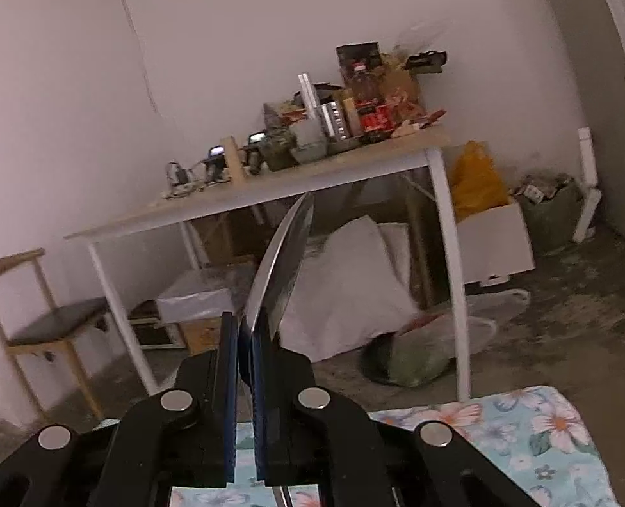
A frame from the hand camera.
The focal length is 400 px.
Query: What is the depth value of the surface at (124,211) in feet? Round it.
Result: 7
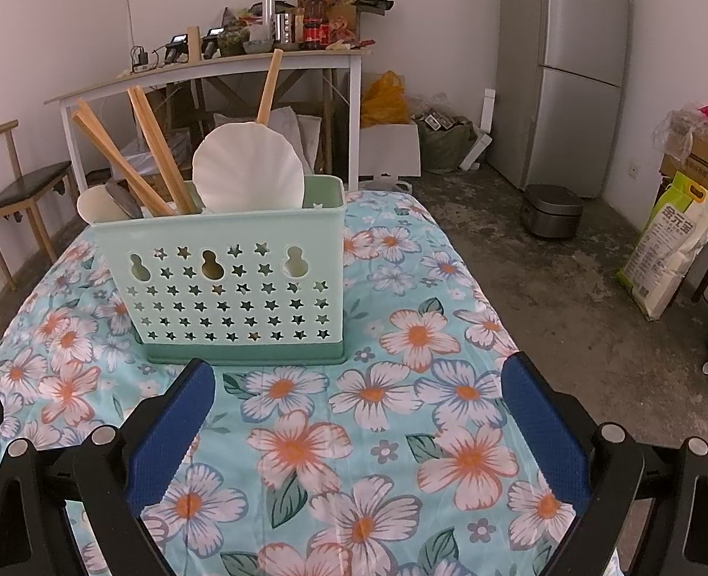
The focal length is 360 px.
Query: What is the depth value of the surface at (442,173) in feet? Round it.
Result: 7
